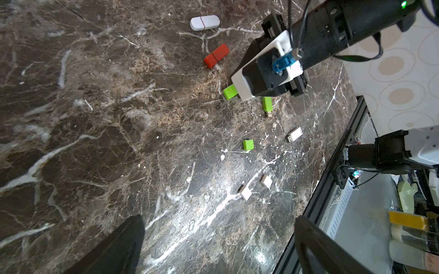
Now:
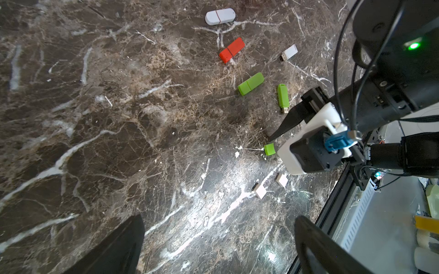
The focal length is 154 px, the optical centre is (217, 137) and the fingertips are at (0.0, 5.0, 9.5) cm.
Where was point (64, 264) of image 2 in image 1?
out of view
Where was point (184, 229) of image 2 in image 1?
[169, 234]
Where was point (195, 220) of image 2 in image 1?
[181, 225]
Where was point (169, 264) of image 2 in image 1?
[153, 270]
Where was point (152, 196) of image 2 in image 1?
[136, 202]
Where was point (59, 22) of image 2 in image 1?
[34, 23]
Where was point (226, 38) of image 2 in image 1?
[211, 44]
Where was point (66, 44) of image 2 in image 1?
[42, 45]
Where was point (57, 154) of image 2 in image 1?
[30, 160]
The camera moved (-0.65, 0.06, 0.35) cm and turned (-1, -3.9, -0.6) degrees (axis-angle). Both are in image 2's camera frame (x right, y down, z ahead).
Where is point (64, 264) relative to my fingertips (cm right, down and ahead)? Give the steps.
In image 1: out of view, so can't triangulate
Depth ≈ 14.8 cm
Right of the camera ≈ -14.8 cm
Down from the camera ≈ 11.6 cm
From the fingertips = (right, down, depth) - fingertips = (-14.8, 11.6, 14.8) - (0.0, 5.0, 9.5) = (-14.8, 6.6, 5.3) cm
Is that point where the fingertips would close? no
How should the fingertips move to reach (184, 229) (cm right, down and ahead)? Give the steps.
In image 1: (169, 234)
Lens distortion: small
Without the rotation = (169, 234) rotated by (1, 3.9, 0.6) degrees = (180, 228)
Disparity in x = 180 - 184 = -4 px, too small to triangulate
Depth ≈ 20.1 cm
Right of the camera ≈ -4.3 cm
Down from the camera ≈ 11.3 cm
From the fingertips = (right, down, depth) - fingertips = (-4.3, 11.3, 20.1) - (0.0, 5.0, 9.5) = (-4.3, 6.3, 10.6) cm
Is that point where the fingertips would close? no
